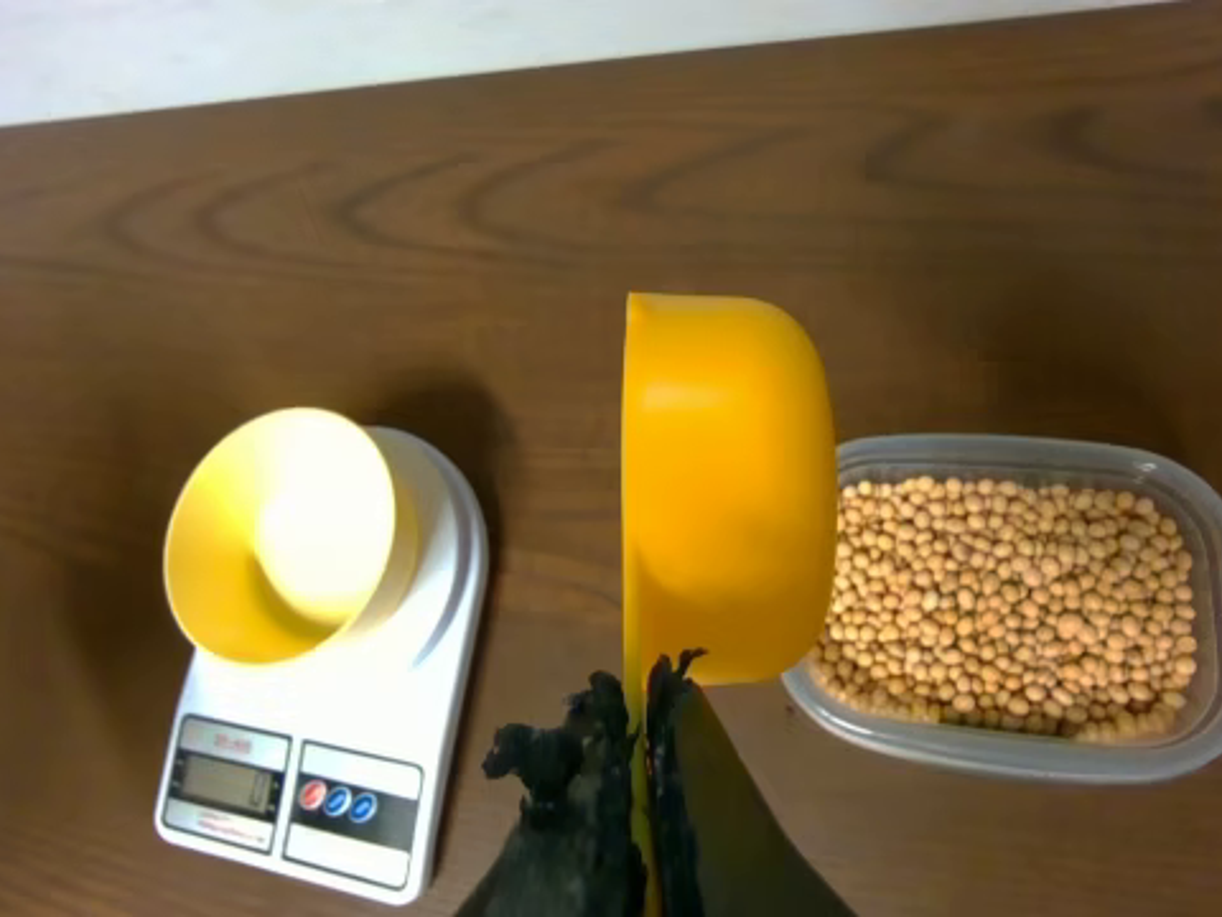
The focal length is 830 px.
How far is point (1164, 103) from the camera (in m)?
0.42
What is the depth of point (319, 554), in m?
0.41
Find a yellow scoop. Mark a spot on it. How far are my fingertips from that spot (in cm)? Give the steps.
Where the fingertips would meet: at (611, 757), depth: about 9.5 cm
Yellow scoop: at (726, 398), depth: about 10.7 cm
Forward = object depth - fingertip depth = 10.7 - 9.5 = 1.2 cm
Right of the fingertips: about 1.5 cm
Down from the fingertips: about -4.2 cm
Total distance = sqrt(forward^2 + right^2 + down^2) = sqrt(1.2^2 + 1.5^2 + (-4.2)^2) = 4.6 cm
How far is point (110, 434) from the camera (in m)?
0.53
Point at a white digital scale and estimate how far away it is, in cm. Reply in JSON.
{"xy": [306, 762], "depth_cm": 39.8}
